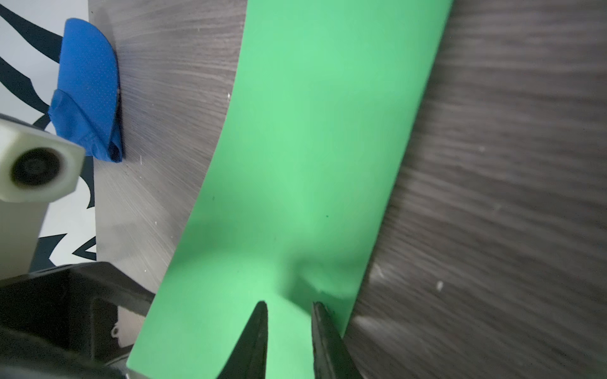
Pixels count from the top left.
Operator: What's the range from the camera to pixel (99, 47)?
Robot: 24.7 cm
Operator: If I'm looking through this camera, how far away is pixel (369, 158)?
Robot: 7.5 cm
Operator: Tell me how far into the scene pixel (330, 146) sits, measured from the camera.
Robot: 8.3 cm
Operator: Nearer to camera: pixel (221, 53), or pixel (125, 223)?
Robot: pixel (221, 53)
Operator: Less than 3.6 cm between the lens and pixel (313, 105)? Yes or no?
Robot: no
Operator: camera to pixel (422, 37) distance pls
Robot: 6.4 cm
